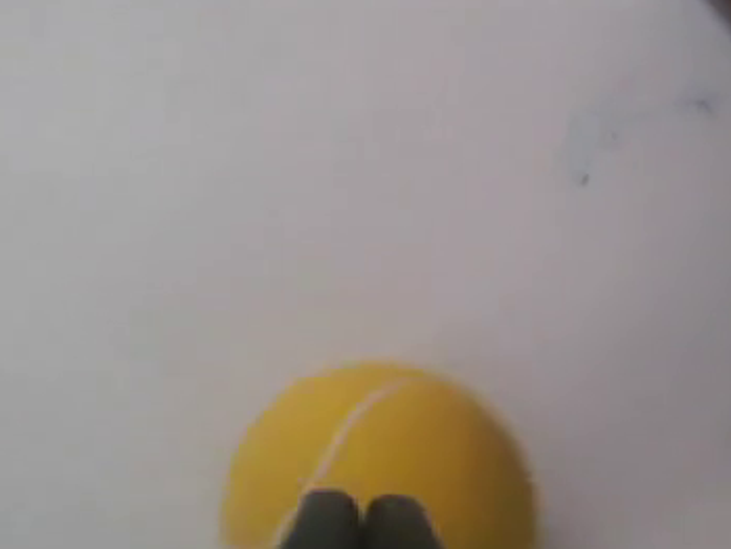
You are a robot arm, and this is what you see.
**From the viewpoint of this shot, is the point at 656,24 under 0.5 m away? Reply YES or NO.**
YES

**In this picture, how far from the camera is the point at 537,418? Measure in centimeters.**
22.5 cm

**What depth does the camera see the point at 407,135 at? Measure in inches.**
9.1 in

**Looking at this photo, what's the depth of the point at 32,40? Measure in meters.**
0.229 m

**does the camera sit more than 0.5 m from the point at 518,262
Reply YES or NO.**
NO

